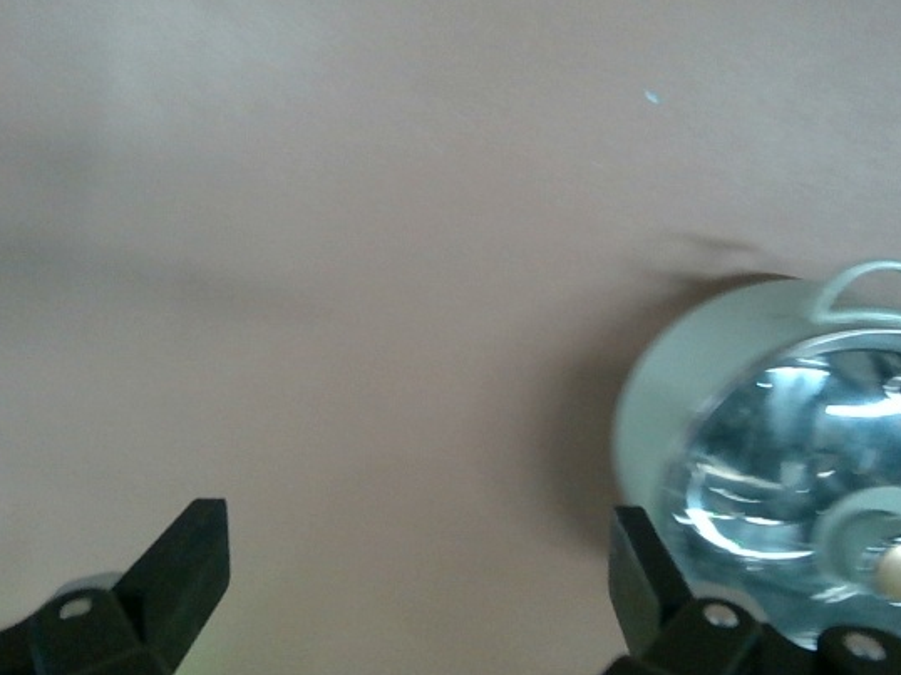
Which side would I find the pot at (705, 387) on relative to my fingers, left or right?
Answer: It's right for the pot at (705, 387).
